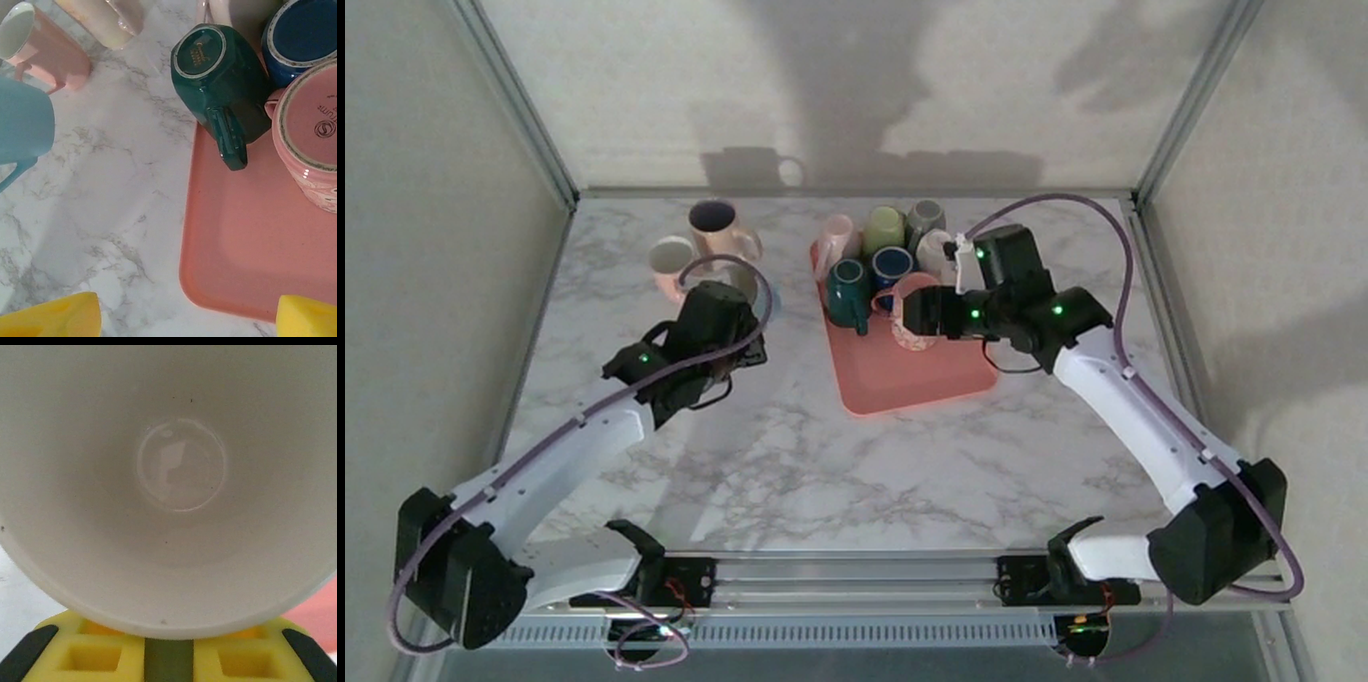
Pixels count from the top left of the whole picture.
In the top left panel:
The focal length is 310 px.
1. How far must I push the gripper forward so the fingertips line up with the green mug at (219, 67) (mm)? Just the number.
188
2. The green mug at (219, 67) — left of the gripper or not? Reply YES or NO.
NO
